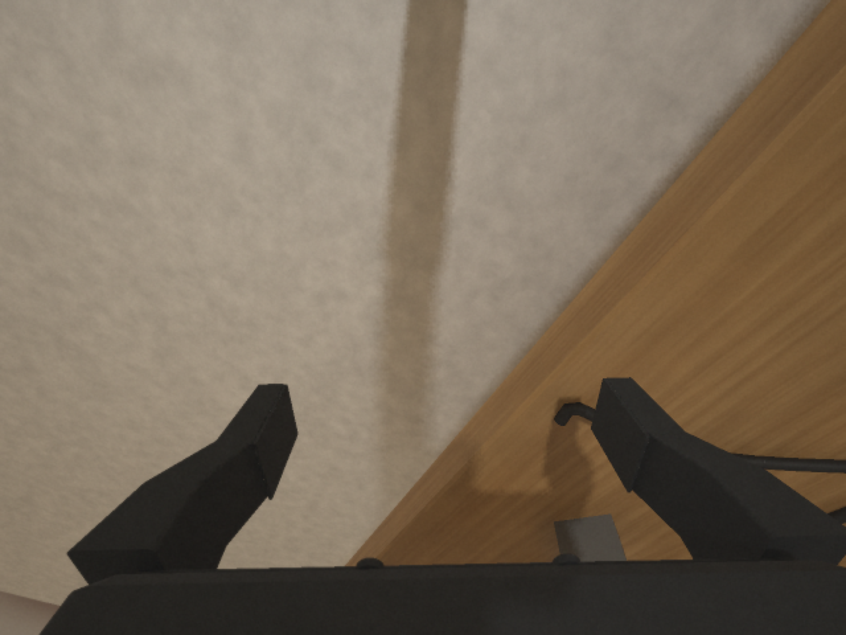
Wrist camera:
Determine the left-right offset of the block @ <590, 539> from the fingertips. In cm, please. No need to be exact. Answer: right by 9 centimetres
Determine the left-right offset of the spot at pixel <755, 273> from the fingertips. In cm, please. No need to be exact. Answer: right by 11 centimetres
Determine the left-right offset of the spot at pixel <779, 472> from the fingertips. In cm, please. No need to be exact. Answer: right by 17 centimetres
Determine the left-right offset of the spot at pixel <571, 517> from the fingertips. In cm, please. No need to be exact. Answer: right by 8 centimetres
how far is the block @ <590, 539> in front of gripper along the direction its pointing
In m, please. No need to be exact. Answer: 0.03 metres
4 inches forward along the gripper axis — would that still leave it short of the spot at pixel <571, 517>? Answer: no
